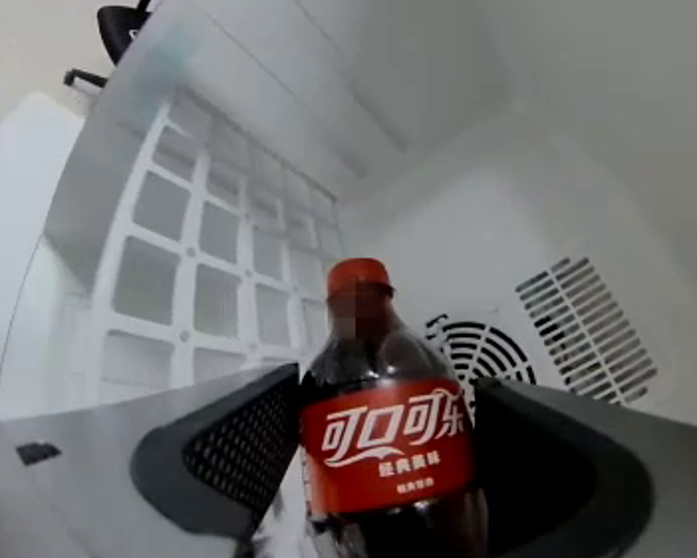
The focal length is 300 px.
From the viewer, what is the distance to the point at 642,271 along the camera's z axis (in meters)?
0.123

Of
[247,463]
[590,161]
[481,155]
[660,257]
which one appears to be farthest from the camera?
[481,155]

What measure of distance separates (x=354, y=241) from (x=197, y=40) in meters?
0.184

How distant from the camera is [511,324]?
166 millimetres

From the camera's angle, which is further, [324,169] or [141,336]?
[324,169]

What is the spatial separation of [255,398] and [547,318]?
15.8 centimetres

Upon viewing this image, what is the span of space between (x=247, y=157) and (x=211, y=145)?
0.096ft

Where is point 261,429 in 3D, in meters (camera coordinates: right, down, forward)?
(-0.025, 0.043, 0.084)

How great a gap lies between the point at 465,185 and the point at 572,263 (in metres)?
0.096

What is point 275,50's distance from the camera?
5.42 inches

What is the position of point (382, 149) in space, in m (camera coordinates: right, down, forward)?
(0.025, -0.098, 0.214)

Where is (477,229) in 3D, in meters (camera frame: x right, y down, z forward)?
(0.090, -0.033, 0.194)

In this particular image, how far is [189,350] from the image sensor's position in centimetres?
10.6

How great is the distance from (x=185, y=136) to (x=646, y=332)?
0.892 feet

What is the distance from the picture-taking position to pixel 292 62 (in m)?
0.145

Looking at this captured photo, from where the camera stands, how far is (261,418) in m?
0.084

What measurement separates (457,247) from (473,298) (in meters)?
0.039

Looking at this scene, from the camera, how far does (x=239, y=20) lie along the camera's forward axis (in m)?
0.120

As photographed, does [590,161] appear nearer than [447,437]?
No

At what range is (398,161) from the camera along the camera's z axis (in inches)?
8.88

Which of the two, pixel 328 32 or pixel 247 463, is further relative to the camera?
pixel 328 32

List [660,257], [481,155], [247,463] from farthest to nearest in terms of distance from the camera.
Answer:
[481,155], [660,257], [247,463]

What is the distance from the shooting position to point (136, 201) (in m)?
0.108
